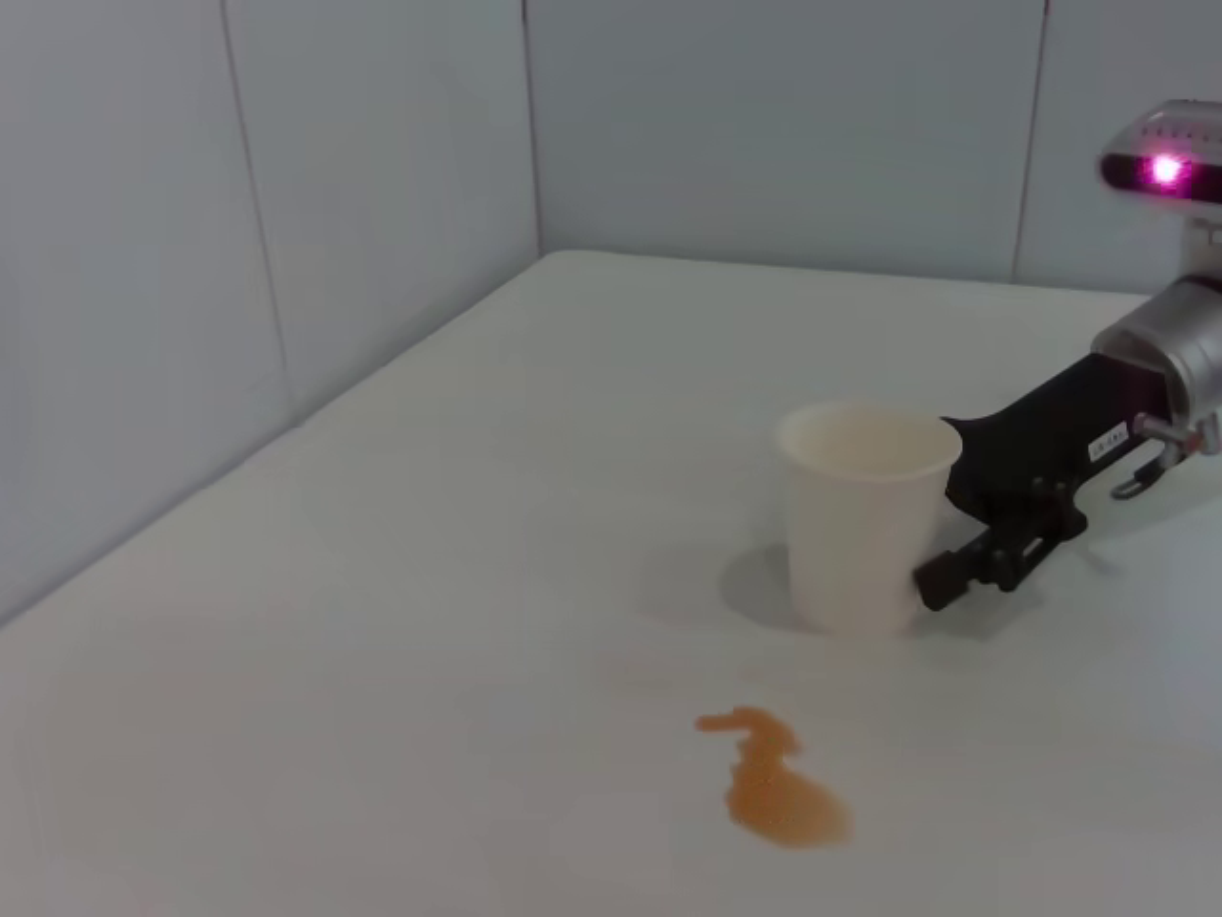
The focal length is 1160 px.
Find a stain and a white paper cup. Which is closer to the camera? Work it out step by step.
Stain: pixel (795, 812), depth ≈ 39.1 cm
White paper cup: pixel (842, 495), depth ≈ 43.6 cm
Comparison: 39.1 < 43.6
Closer: stain
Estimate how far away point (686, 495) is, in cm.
59.9
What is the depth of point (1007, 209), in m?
0.87
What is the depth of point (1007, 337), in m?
0.80
